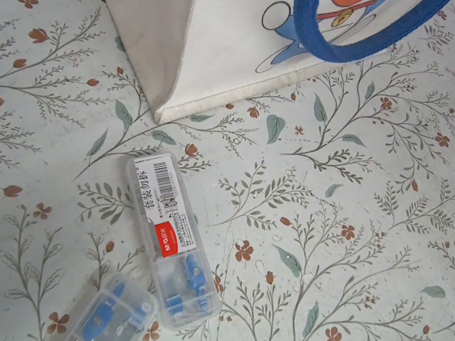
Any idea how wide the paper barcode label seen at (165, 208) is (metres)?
0.030 metres
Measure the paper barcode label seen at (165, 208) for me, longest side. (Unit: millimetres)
74 millimetres
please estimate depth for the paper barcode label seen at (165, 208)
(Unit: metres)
0.256 metres
